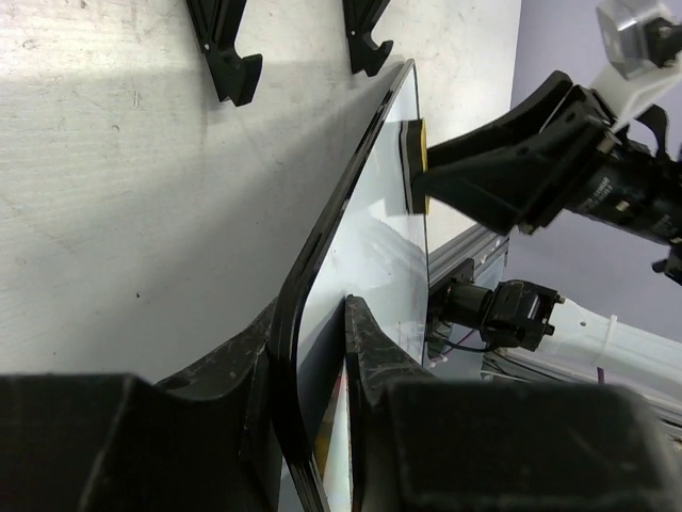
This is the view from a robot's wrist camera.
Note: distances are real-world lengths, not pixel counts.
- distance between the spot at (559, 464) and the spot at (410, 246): 12 in
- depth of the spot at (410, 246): 13 in
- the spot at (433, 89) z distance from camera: 19 in
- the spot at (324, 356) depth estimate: 5 in
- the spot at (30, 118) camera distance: 7 in
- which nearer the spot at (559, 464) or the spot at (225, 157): the spot at (559, 464)
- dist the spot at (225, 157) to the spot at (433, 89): 12 in
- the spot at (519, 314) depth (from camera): 21 in
